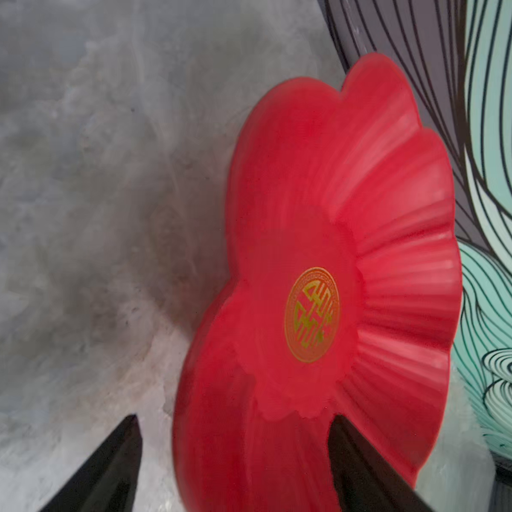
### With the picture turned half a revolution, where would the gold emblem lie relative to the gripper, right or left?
left

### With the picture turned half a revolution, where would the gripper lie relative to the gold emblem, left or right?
right

